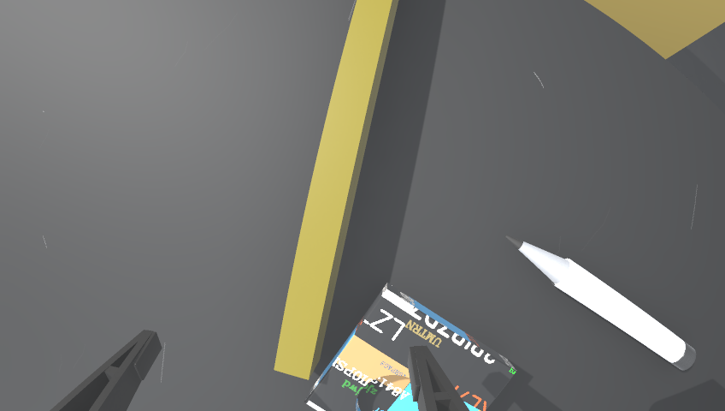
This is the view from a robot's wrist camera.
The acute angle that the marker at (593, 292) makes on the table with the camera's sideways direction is 31 deg.
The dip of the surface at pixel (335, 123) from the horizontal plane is 0 deg.
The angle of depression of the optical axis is 85 deg.
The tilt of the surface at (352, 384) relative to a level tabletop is 0 deg.
